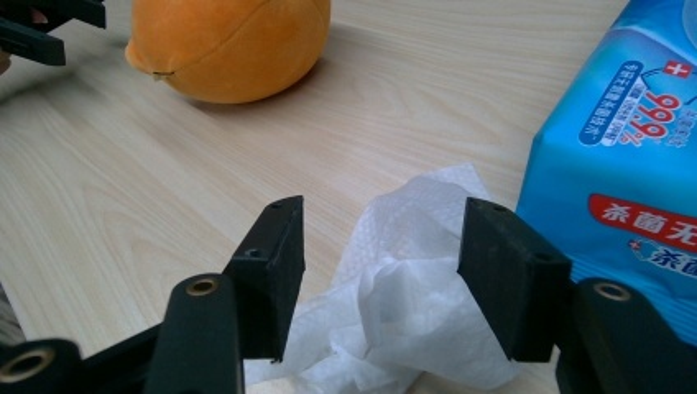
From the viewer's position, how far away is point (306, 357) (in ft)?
0.454

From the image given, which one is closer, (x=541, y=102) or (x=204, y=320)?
(x=204, y=320)

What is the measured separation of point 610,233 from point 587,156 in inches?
1.03

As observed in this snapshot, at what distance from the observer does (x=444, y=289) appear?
0.115m

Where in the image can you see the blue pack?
[625, 155]

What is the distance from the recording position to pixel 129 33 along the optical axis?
0.408m

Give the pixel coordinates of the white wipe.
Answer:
(395,278)

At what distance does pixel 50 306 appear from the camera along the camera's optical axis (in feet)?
0.647

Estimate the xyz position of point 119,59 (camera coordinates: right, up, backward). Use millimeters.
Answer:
(-240, 146, -372)

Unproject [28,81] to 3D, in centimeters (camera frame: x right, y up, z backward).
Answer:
(-35.0, 12.9, -39.0)

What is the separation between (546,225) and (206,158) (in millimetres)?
207

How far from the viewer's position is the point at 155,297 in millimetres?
185

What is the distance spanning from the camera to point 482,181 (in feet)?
0.599

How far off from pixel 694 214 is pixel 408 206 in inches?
3.49

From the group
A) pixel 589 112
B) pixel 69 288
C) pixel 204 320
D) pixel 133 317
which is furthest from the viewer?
pixel 69 288

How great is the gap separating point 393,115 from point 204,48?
12.1 cm

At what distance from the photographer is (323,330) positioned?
13.9cm

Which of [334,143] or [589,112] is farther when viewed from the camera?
[334,143]

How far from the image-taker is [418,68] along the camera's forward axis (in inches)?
9.85
